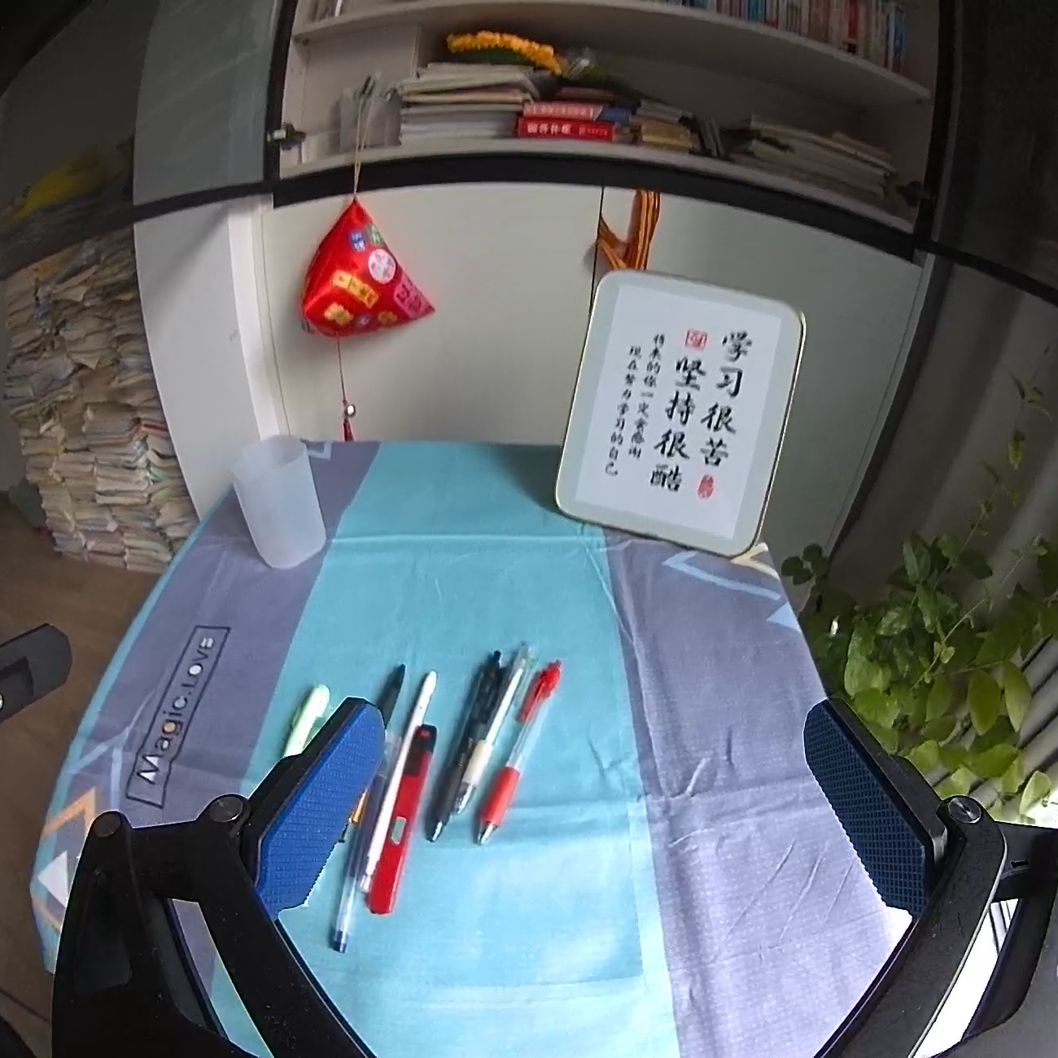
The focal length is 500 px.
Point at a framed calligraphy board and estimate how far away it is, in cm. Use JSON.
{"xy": [681, 416], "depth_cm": 43.4}
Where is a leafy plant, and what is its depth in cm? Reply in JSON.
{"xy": [949, 668], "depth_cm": 49.4}
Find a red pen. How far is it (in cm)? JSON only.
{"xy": [518, 754], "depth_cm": 28.8}
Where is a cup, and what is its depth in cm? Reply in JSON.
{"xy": [278, 505], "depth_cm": 35.2}
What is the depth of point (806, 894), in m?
0.227
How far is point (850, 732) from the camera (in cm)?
8.7
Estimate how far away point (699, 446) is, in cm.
43.7
